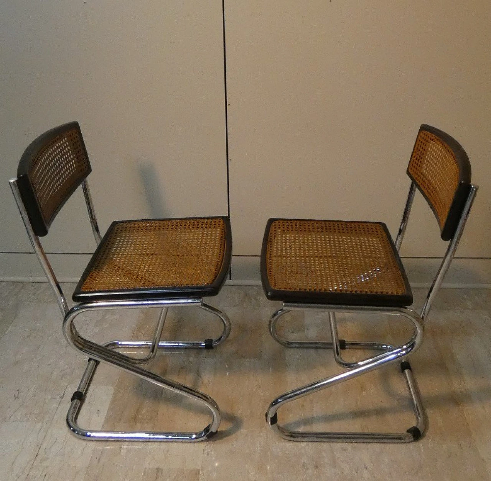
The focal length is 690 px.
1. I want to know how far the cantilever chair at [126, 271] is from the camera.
1.86 meters
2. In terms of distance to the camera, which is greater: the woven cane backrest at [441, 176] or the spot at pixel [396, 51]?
The spot at pixel [396, 51]
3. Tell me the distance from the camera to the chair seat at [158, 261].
1.91 meters
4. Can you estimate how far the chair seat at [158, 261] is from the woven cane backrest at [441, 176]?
0.79 meters
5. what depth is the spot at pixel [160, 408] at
2.02 meters
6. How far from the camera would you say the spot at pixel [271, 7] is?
2.02 meters
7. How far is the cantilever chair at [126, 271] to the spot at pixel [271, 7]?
0.88 meters
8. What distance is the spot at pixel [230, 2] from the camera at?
2.02 meters
